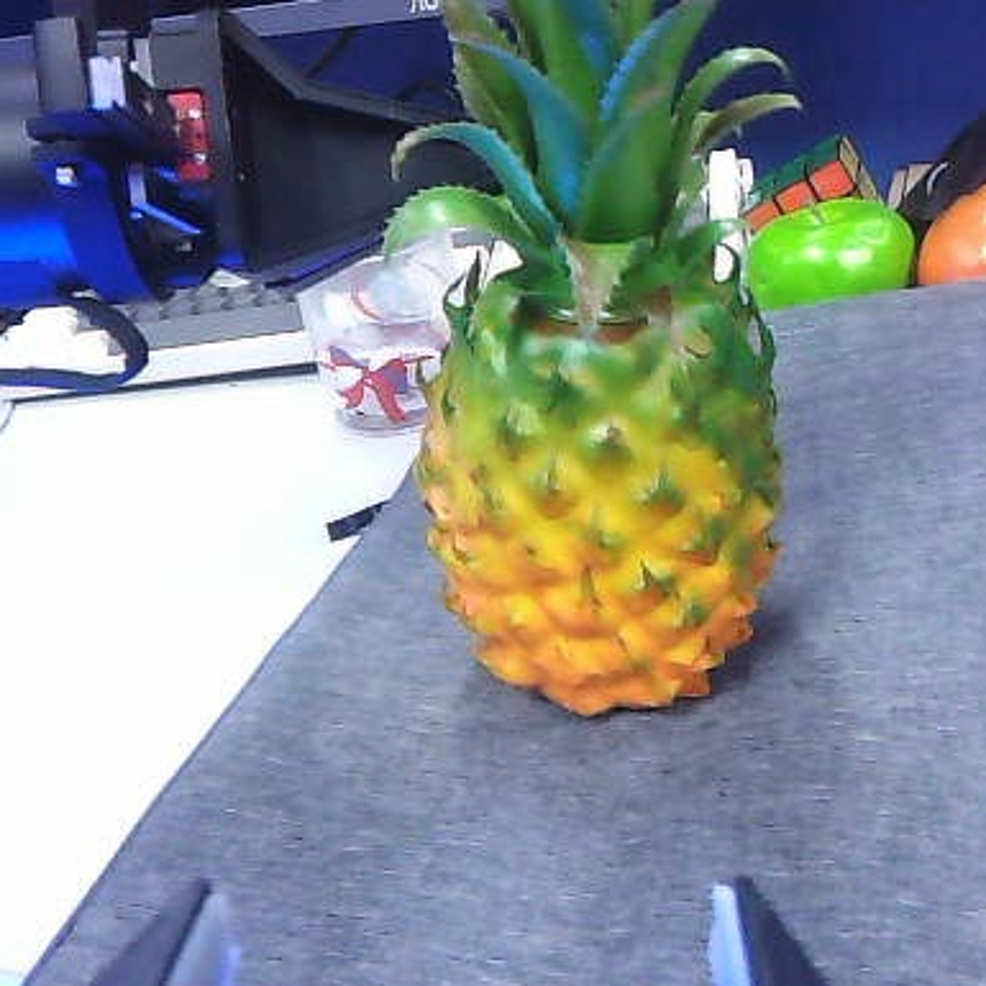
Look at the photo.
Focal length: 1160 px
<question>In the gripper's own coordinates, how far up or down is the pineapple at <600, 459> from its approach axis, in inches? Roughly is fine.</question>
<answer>Go 3 inches down.</answer>
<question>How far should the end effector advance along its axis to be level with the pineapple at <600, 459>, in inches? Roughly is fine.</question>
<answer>7 inches or so.</answer>
